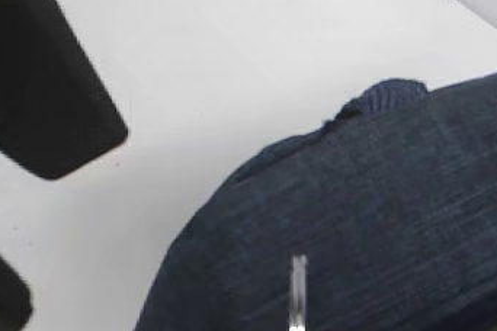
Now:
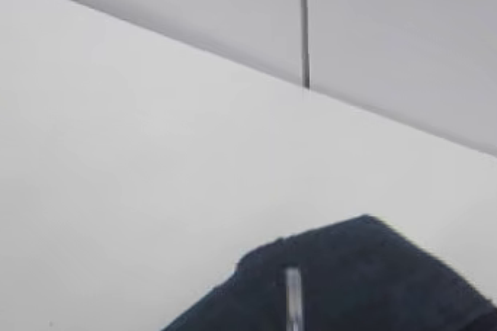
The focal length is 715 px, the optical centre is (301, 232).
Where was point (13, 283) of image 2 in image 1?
[192, 58]
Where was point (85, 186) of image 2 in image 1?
out of view
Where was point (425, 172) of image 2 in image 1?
out of view
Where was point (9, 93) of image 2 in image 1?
out of view
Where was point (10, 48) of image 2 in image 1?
out of view
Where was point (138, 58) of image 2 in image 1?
out of view
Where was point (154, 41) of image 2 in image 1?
out of view
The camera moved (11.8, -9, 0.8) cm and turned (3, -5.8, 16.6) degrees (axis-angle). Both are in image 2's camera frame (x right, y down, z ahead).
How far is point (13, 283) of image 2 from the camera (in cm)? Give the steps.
Same point in image 1: (192, 58)
Lens distortion: small
Corrected for the turn = (192, 58) rotated by (-3, 5.8, -16.6) degrees = (226, 126)
Disparity in x = 226 − 13 = 213 px
Pixels from centre = 226 − 301 = -75 px
Depth = (focal length × move right − pixels from centre × move ahead) / disparity = (715 × 11.8 − (-75) × 0.8) / 213 = (8437 − (-60)) / 213 = 8497 / 213 = 39.9 cm
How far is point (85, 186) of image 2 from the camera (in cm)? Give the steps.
Same point in image 1: out of view, so can't triangulate
Estimated depth ≈ 45.0 cm
